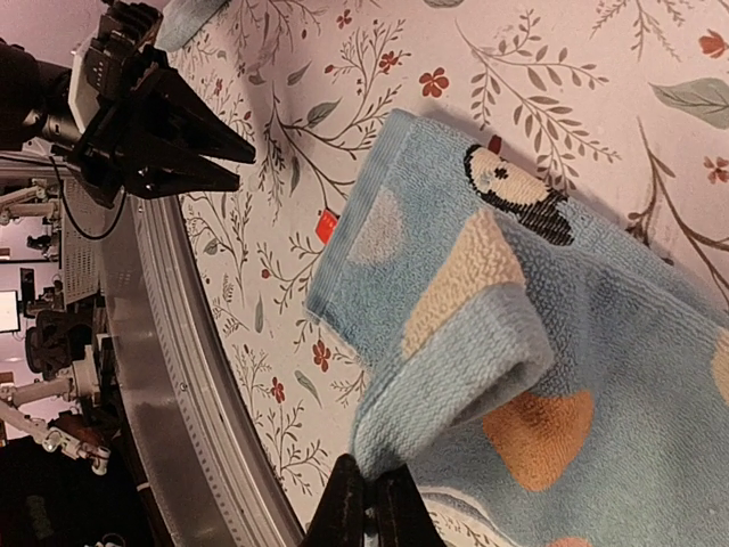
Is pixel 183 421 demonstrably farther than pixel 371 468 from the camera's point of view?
Yes

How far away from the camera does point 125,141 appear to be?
0.187 metres

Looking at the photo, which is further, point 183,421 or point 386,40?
point 183,421

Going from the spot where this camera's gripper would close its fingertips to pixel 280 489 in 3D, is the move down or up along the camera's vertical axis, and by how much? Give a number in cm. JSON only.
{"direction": "down", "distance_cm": 12.9}

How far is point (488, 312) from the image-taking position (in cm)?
7.3

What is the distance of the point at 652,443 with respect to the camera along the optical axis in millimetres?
101

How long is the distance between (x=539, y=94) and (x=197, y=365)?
388 millimetres

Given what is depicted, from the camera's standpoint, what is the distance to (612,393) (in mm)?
113

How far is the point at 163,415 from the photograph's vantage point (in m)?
0.493

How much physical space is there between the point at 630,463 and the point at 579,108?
0.135 m

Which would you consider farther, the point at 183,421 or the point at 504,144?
the point at 183,421

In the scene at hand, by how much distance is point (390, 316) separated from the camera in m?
0.186

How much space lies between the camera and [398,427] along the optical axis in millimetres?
79

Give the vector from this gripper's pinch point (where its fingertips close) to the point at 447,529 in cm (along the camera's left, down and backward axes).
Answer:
(-4.2, 8.7, -8.1)

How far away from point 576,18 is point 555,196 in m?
0.081

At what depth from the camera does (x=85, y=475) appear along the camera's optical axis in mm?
718

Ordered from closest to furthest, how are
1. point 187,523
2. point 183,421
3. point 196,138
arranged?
point 196,138 → point 183,421 → point 187,523

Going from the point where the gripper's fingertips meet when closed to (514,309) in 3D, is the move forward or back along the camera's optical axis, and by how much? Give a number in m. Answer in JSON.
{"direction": "back", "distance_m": 0.020}

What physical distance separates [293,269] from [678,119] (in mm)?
227

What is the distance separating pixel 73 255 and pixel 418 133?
3.083 feet

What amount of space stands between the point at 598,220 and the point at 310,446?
0.225 meters

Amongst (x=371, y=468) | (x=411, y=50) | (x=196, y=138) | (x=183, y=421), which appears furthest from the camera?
(x=183, y=421)

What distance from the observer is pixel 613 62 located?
0.115 meters

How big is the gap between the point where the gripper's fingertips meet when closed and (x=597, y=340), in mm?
85

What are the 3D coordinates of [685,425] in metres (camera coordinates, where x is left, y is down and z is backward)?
(-0.108, 0.052, -0.093)

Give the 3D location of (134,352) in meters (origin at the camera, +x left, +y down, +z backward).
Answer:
(0.410, 0.145, -0.593)

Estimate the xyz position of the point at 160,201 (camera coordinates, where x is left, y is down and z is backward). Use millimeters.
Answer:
(267, -90, -449)
